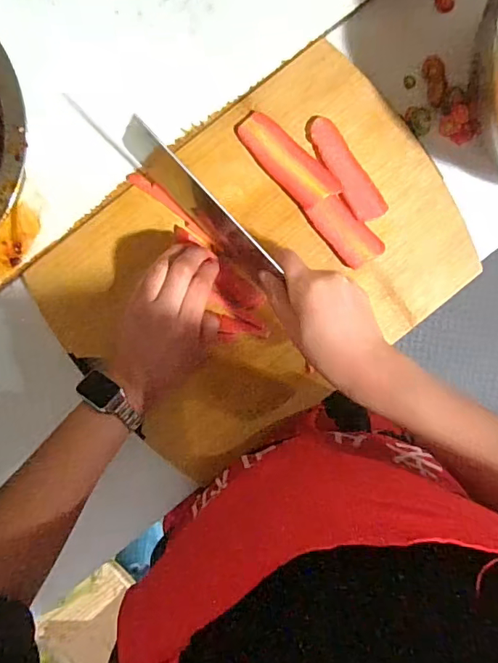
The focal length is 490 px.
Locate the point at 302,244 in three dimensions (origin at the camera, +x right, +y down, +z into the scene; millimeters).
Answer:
(52, -85, 475)

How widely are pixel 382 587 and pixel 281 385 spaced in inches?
8.24

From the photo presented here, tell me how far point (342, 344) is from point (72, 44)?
1.172 ft

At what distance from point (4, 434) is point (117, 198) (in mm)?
279

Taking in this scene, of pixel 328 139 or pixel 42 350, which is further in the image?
pixel 42 350

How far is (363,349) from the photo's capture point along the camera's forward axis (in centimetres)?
35.3

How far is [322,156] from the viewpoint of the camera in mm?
462

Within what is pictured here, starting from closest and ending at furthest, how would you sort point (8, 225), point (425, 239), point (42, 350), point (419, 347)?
point (8, 225)
point (425, 239)
point (42, 350)
point (419, 347)

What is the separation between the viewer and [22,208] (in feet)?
1.430

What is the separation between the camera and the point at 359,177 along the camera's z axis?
0.467 meters

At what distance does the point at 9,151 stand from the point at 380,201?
1.051 ft

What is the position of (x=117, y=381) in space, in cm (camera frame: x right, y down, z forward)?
(-11.4, 4.3, 42.2)

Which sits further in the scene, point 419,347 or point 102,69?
point 419,347

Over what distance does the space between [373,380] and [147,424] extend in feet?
0.763

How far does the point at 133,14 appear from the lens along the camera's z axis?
441mm

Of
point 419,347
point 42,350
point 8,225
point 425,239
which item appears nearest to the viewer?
point 8,225

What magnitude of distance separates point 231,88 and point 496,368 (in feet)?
4.475

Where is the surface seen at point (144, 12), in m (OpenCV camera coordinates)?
(-0.095, -0.289, 0.441)

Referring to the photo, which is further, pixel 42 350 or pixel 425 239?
pixel 42 350

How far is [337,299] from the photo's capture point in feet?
1.182

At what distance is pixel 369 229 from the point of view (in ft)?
1.543

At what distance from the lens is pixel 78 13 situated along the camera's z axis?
0.436m

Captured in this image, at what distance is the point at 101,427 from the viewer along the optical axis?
0.414m
